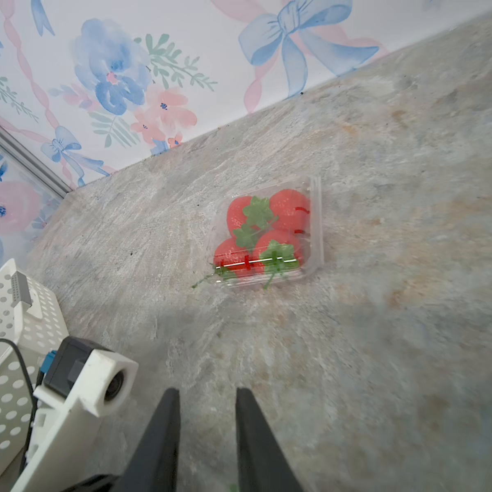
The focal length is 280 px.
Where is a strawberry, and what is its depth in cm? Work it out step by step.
Position in the image: (291, 206)
Endpoints: (272, 211), (310, 211)
Apparent size = 310 - 272 = 38 px
True size: about 3.0 cm
Distance from the camera = focal length * true size / apparent size = 280 * 3.0 / 38 = 22.1 cm
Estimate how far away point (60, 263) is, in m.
0.511
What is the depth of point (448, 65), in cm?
27.0
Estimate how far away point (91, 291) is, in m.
0.397
